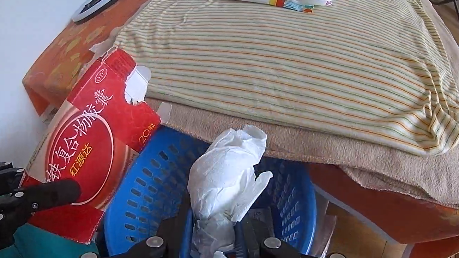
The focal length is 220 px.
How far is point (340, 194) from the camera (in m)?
0.257
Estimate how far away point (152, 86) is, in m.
0.235
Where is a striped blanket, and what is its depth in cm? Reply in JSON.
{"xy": [278, 50], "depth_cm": 21.8}
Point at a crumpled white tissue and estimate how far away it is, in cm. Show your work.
Pixel: (225, 177)
Edges: (188, 179), (248, 211)
Size in pixels = √((248 − 188)² + (211 − 179)²) = 68 px
Actual size ≈ 3.6 cm
Distance = focal length × actual size / size in pixels = 220 × 3.6 / 68 = 11.6 cm
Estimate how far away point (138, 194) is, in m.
0.301
